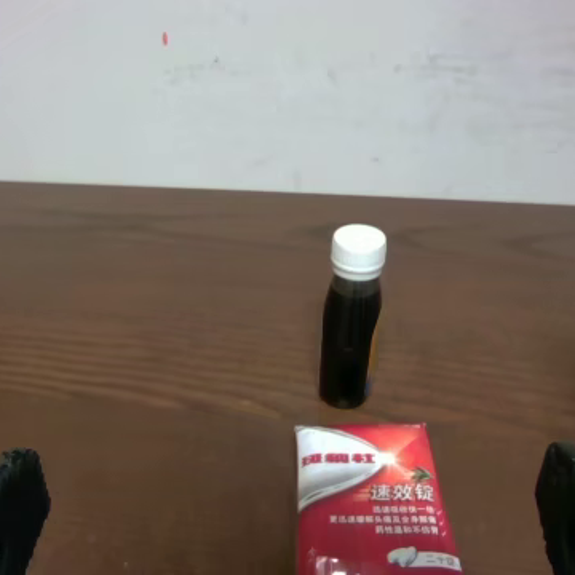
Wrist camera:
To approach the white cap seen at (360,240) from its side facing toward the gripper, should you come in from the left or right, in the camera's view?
left
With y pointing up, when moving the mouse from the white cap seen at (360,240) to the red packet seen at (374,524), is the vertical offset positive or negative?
negative
